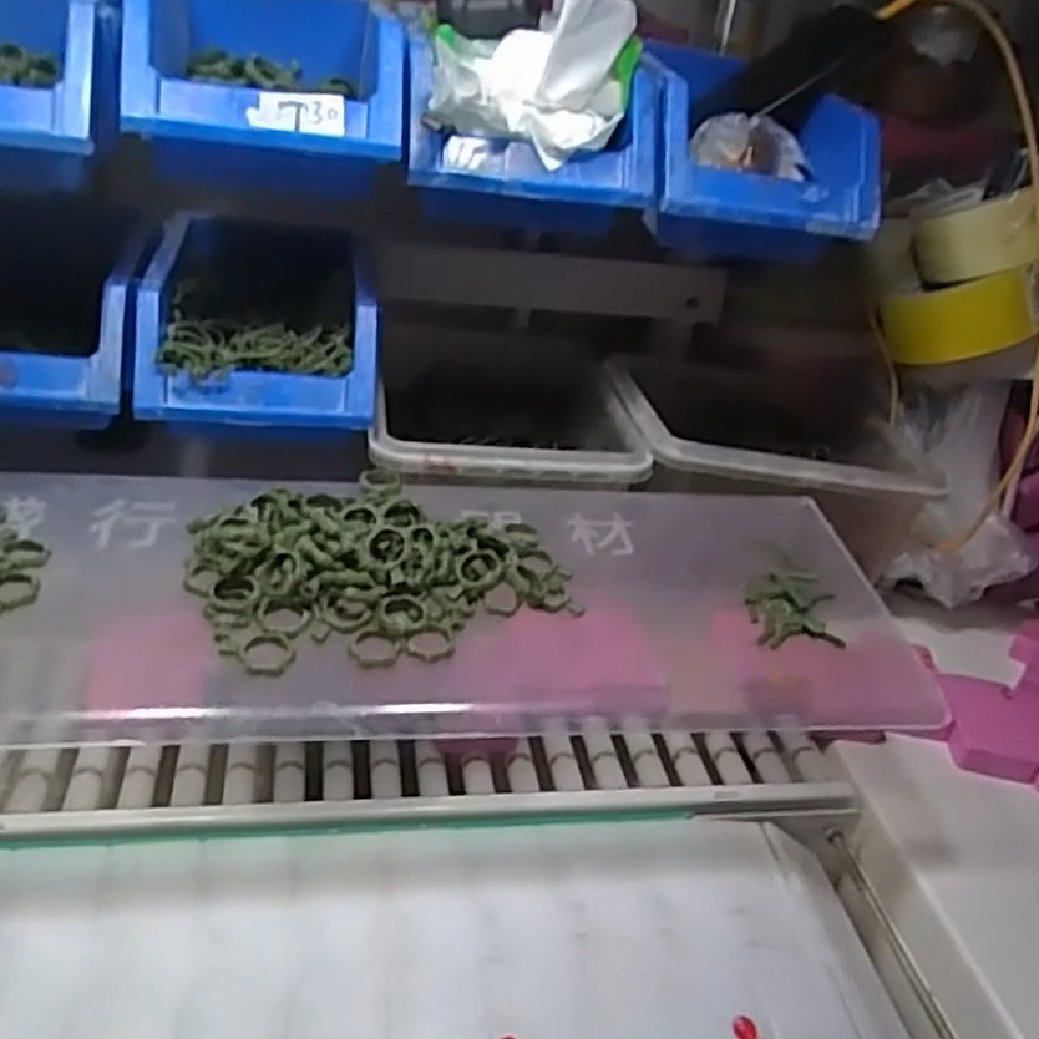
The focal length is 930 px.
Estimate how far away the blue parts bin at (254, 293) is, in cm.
55.3
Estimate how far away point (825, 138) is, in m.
0.463
